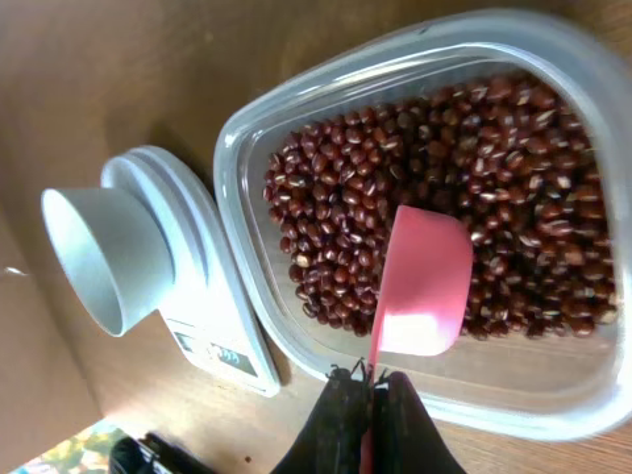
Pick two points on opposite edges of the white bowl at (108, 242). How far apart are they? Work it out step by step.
Actual span: about 10.1 cm
Opposite edges: (81, 189), (144, 316)
Apparent span = sqrt((144 - 81)^2 + (316 - 189)^2) = 142 px
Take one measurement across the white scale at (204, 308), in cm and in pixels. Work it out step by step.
Actual span: about 22.4 cm
Opposite edges: (136, 147), (247, 387)
Apparent span = sqrt((247 - 136)^2 + (387 - 147)^2) = 264 px
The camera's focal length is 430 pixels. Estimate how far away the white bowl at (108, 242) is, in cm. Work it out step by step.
Distance from the camera = focal length * actual span / apparent span = 430 * 10.1 / 142 = 30.6 cm
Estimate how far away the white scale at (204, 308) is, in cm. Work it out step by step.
Distance from the camera = focal length * actual span / apparent span = 430 * 22.4 / 264 = 36.5 cm
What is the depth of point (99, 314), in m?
0.35
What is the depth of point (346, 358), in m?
0.18
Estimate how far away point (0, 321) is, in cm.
90.1
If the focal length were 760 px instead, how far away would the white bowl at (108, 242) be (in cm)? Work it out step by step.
Distance from the camera = focal length * actual span / apparent span = 760 * 10.1 / 142 = 54.1 cm
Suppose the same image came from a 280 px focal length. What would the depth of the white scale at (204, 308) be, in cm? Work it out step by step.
Distance from the camera = focal length * actual span / apparent span = 280 * 22.4 / 264 = 23.8 cm
